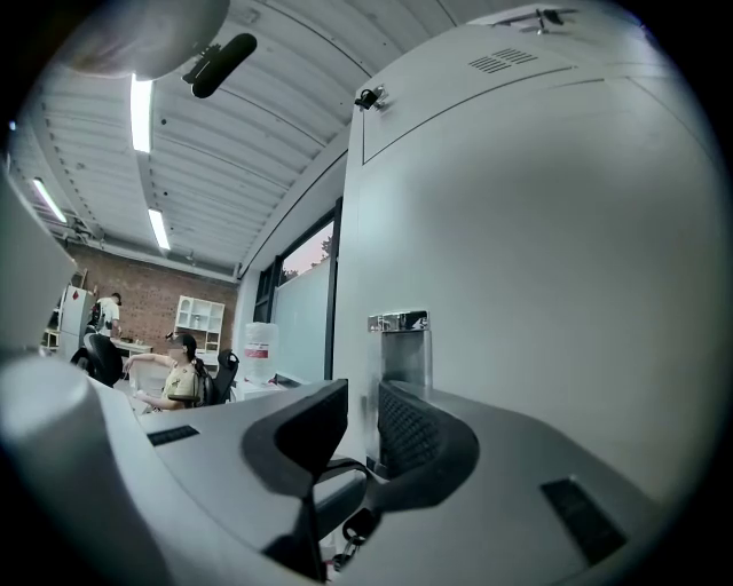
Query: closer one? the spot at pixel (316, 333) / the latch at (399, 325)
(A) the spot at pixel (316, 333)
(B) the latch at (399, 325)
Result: B
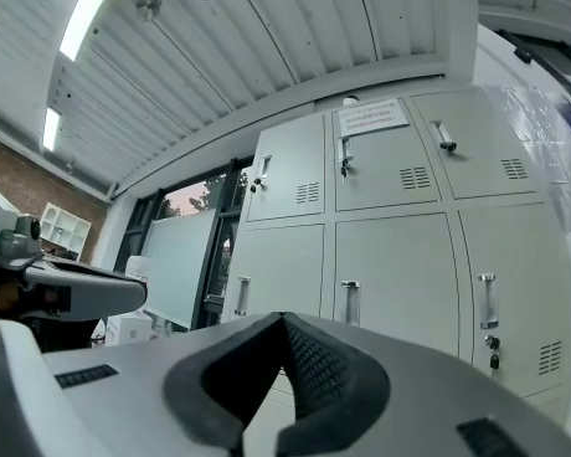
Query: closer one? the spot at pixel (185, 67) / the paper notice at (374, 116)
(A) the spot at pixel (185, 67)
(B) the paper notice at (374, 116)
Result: B
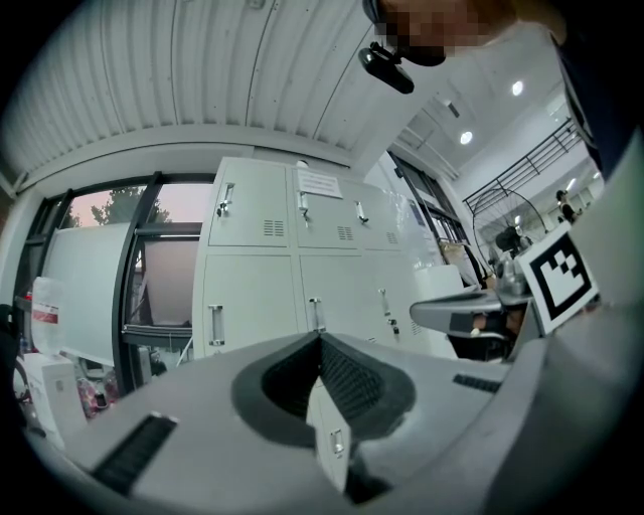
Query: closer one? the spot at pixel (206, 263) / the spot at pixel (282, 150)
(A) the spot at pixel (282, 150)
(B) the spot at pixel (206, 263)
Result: B
